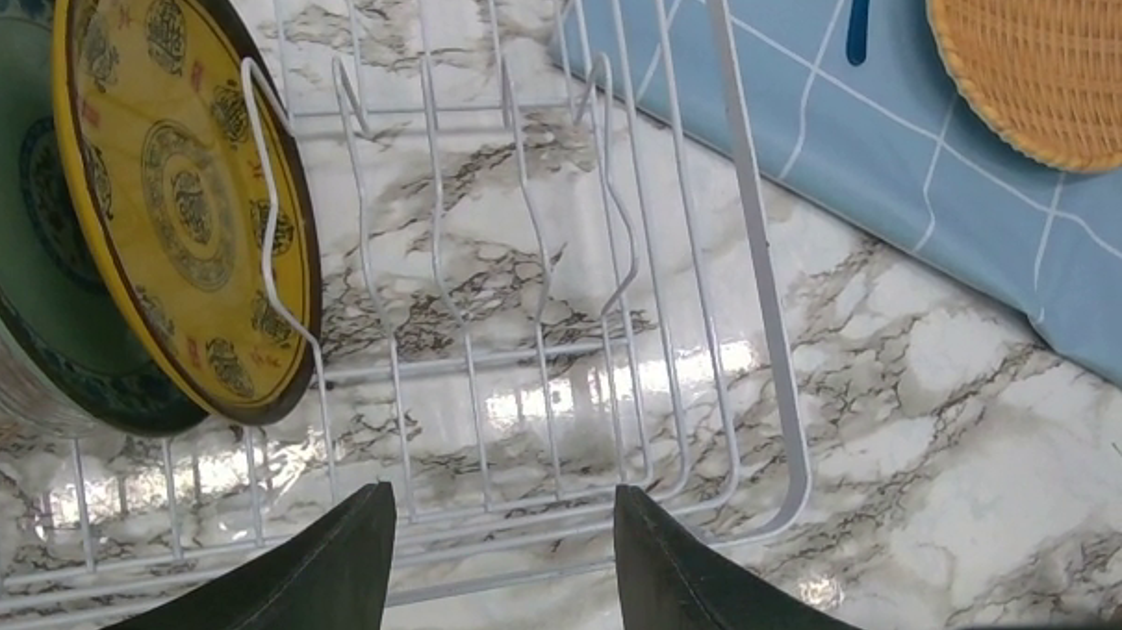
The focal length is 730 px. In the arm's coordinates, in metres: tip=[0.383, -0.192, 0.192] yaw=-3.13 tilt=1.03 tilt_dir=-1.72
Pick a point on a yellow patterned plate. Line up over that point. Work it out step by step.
Yellow patterned plate: pixel (151, 41)
Going straight down, the gripper lands at: (420, 509)
Offset right in the image ≈ -0.094 m
Offset up in the image ≈ 0.143 m
Image right, in the arm's axes = (cos(yaw), sin(yaw)) = (cos(-3.13), sin(-3.13)) = (-1.000, -0.012)
Image up, in the arm's axes = (-sin(yaw), cos(yaw)) = (0.012, -1.000)
Move = offset right × image right + offset up × image up = -0.094 × (-1.000, -0.012) + 0.143 × (0.012, -1.000) = (0.096, -0.142) m
New position = tip + move = (0.383, -0.192) + (0.096, -0.142) = (0.479, -0.334) m
Distance to move = √(0.096² + (-0.142)²) = 0.171 m
Lined up before the move (within 0.02 m)? 0.171 ≥ 0.02, so no
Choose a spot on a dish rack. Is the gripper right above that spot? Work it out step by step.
Dish rack: pixel (551, 328)
Going straight down, the gripper lands at: (420, 509)
Offset right in the image ≈ 0.059 m
Offset up in the image ≈ 0.082 m
Image right, in the arm's axes = (cos(yaw), sin(yaw)) = (cos(-3.13), sin(-3.13)) = (-1.000, -0.012)
Image up, in the arm's axes = (-sin(yaw), cos(yaw)) = (0.012, -1.000)
Move = offset right × image right + offset up × image up = 0.059 × (-1.000, -0.012) + 0.082 × (0.012, -1.000) = (-0.058, -0.083) m
New position = tip + move = (0.383, -0.192) + (-0.058, -0.083) = (0.325, -0.275) m
Distance to move = √((-0.058)² + (-0.083)²) = 0.101 m
Lined up (within 0.02 m)? 0.101 ≥ 0.02, so no
